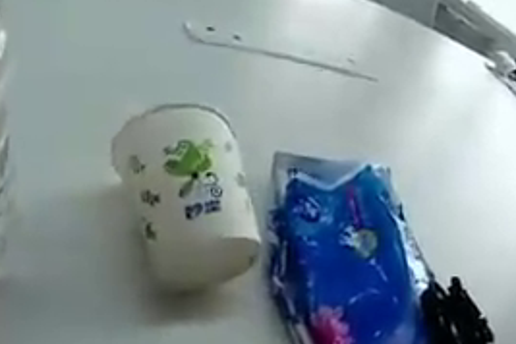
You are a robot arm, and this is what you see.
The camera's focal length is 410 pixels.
longest dimension the paper cup
No need to be exact. Answer in a sentence. -> A ruler laid along the paper cup would read about 0.10 meters.
Camera-to-blue printed packet range? No need to be exact. Answer in a sentence. -> The camera is separated from the blue printed packet by 0.22 meters.
Is the paper cup more than 0.07 meters in width? (yes/no) -> no
Give me the depth of the paper cup. No need to be exact. Answer in a sentence. -> The paper cup has a depth from the camera of 0.20 meters.
